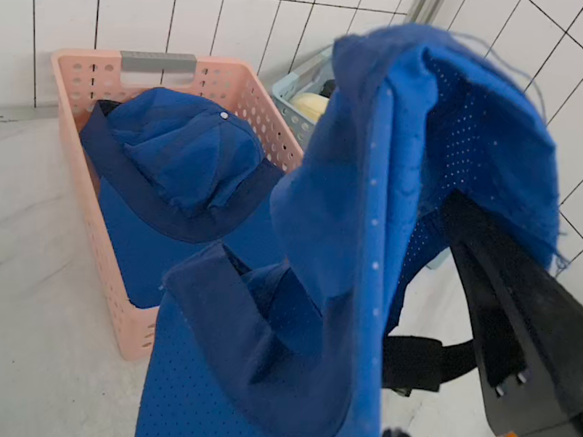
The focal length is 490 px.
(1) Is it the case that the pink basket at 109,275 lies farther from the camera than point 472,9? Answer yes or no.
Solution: No.
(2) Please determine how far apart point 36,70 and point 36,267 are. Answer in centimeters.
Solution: Approximately 21.9 cm.
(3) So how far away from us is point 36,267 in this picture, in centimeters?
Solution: Approximately 43.9 cm.
